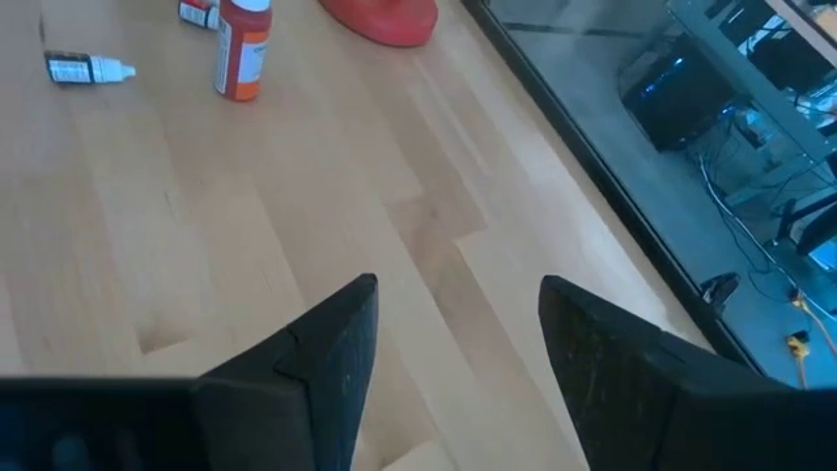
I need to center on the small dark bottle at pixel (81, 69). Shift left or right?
left
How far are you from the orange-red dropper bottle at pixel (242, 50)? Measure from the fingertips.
approximately 28.0 centimetres
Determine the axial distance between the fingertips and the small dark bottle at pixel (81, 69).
approximately 20.5 centimetres
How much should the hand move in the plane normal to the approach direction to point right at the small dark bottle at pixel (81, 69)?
23.6 centimetres left; 6.1 centimetres up
